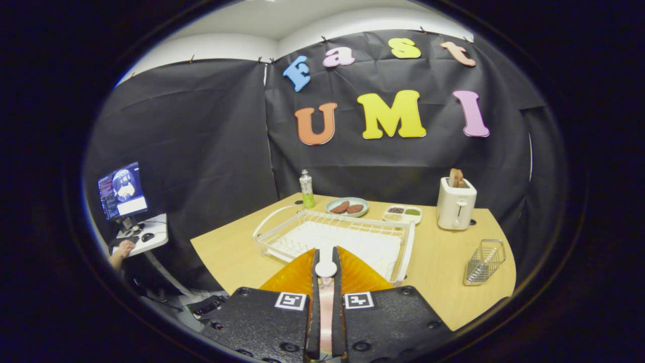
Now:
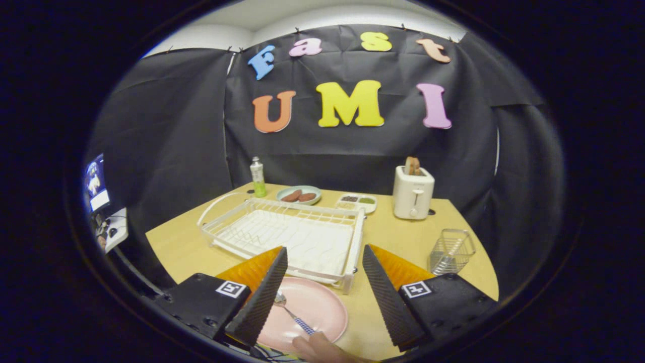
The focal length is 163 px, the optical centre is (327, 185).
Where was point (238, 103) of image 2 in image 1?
[280, 115]
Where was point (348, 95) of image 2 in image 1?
[389, 106]
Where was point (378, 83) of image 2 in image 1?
[416, 93]
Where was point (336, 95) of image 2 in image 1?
[377, 106]
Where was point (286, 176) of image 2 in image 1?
[333, 188]
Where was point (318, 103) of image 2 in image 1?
[360, 114]
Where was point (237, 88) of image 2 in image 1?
[276, 101]
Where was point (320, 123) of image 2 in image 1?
[364, 135]
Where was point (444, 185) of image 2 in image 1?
[485, 195]
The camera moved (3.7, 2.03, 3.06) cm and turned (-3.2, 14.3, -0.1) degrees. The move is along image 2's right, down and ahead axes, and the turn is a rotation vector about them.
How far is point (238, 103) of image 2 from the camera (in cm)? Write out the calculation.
Match in image 1: (280, 115)
Lens distortion: too large to triangulate
Depth by eye: about 87.0 cm
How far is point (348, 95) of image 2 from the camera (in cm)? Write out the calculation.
Match in image 1: (389, 106)
Lens distortion: too large to triangulate
Depth by eye: about 72.6 cm
